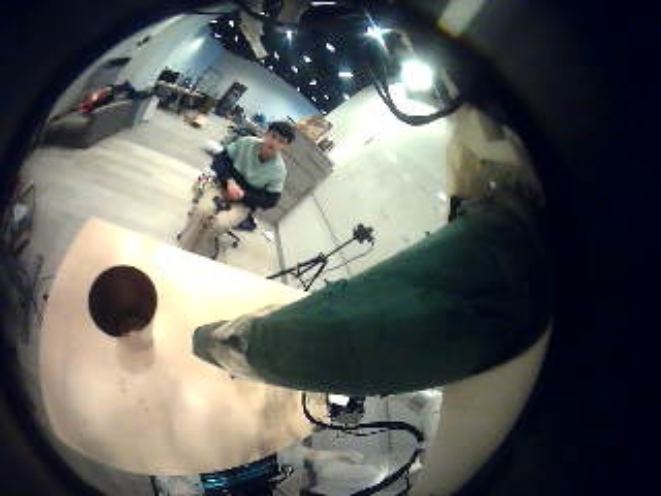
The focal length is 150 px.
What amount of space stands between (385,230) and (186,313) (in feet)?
5.05

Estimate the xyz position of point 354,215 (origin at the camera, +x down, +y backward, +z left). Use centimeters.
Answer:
(-62.1, -144.4, -85.1)

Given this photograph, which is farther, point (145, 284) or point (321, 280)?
point (321, 280)

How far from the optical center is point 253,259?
1.89m

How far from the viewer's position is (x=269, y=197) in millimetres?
1162

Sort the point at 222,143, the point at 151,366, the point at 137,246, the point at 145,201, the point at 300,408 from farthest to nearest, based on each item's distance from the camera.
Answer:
the point at 222,143, the point at 145,201, the point at 300,408, the point at 137,246, the point at 151,366

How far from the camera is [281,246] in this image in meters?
2.27

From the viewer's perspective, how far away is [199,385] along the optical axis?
36.2 centimetres

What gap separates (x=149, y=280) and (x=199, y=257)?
0.41m

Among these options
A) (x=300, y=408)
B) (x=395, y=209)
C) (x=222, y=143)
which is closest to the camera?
(x=300, y=408)

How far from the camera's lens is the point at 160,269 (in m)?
0.45

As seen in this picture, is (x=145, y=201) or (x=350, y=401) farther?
(x=145, y=201)

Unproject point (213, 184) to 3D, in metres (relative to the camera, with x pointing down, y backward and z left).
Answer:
(-0.759, -1.135, 0.497)

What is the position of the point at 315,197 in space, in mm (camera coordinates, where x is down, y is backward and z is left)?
(-1107, -2012, -597)

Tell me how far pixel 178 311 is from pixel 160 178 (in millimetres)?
1953

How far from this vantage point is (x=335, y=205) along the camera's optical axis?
1.68 metres

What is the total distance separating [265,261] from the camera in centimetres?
203.8

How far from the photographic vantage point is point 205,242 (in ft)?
3.70

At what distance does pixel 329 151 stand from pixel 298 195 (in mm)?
838

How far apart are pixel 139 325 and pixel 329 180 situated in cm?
240.5

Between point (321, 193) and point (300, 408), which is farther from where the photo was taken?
point (321, 193)

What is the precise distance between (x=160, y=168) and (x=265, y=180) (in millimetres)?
1614

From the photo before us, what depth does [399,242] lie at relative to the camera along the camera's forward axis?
103.0cm
